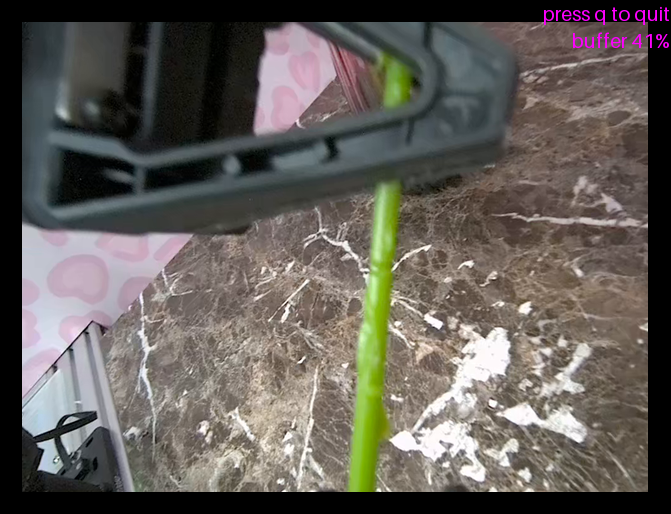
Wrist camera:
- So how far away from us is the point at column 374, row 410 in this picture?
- 0.086 m.
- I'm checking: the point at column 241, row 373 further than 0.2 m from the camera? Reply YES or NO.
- YES.
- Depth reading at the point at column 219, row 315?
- 0.485 m.
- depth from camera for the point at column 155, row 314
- 0.569 m.
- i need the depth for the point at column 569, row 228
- 0.291 m.
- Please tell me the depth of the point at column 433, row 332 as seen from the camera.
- 0.309 m.
